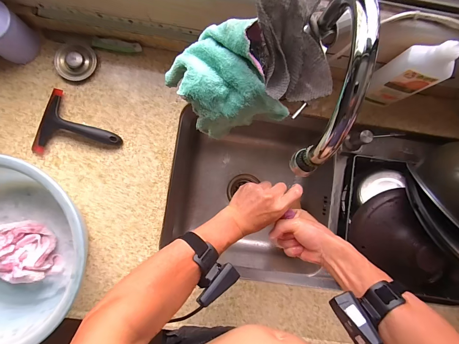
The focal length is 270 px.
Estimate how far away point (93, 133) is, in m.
0.538
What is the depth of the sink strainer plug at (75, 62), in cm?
56.0
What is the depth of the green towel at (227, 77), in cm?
37.8
